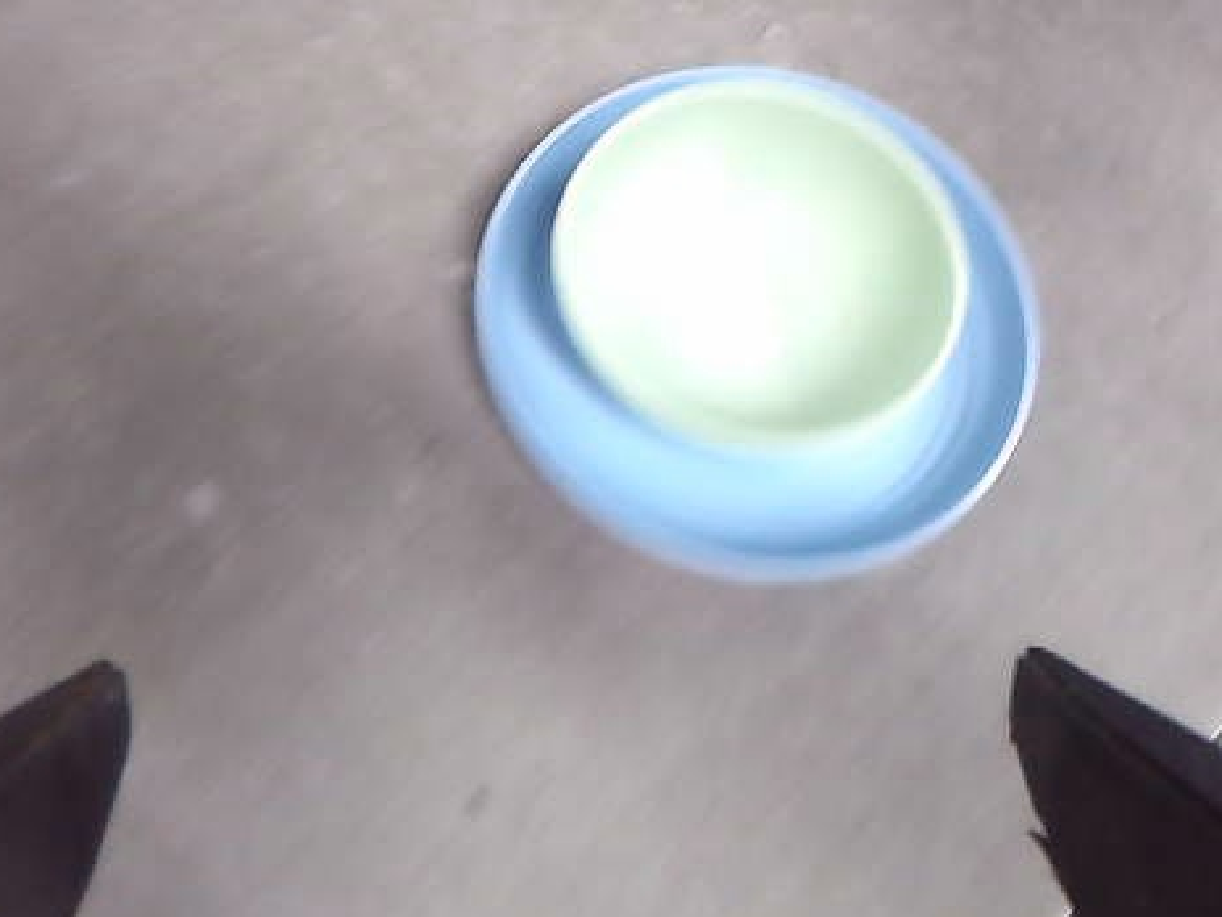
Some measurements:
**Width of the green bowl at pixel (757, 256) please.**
approx. 14.1 centimetres

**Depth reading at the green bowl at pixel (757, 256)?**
approx. 45.8 centimetres

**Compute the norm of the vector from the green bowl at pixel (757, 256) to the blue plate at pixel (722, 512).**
approx. 10.5 centimetres

